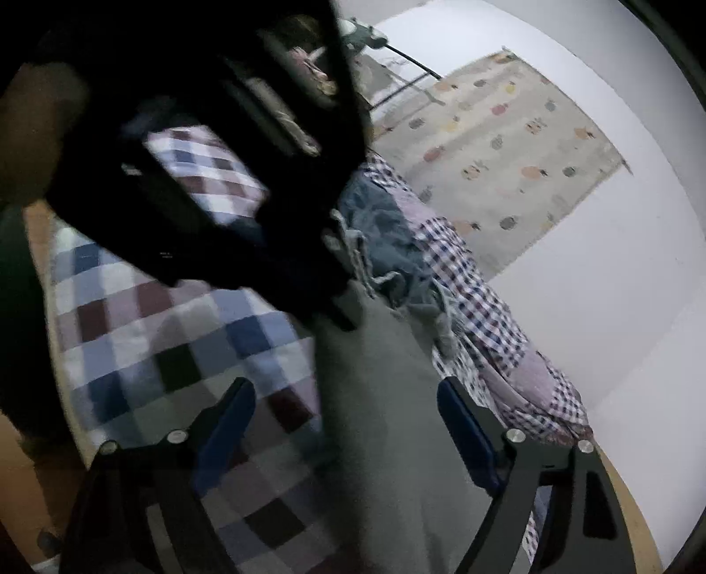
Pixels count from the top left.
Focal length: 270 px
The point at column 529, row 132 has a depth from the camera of 1.12 m.
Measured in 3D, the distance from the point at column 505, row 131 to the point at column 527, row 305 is 1.05 m.
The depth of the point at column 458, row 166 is 1.32 m.
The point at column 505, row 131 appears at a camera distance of 1.18 m.
